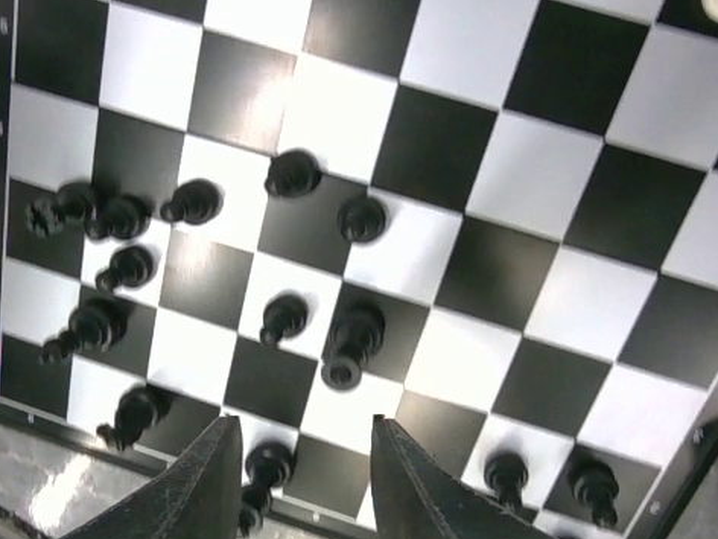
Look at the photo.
The black pawn located at 355,344 and the chessboard located at 604,162 sit about 94 millimetres from each other.
Tip to tip, the black pawn located at 355,344 measures about 31 millimetres.
The chessboard located at 604,162 appears at a camera distance of 195 millimetres.
